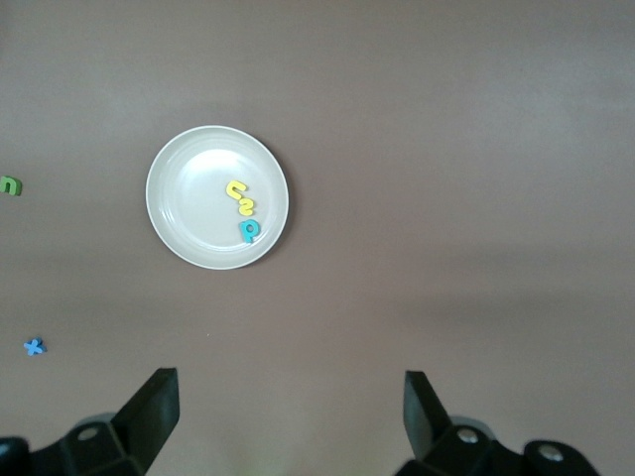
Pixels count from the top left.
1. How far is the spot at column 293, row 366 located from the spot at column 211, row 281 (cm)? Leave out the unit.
18.4
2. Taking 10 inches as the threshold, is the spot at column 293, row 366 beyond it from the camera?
yes
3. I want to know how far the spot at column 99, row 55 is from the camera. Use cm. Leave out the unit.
51.8
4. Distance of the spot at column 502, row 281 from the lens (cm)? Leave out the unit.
56.5
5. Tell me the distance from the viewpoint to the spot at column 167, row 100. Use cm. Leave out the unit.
52.8
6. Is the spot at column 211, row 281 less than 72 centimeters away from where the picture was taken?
yes
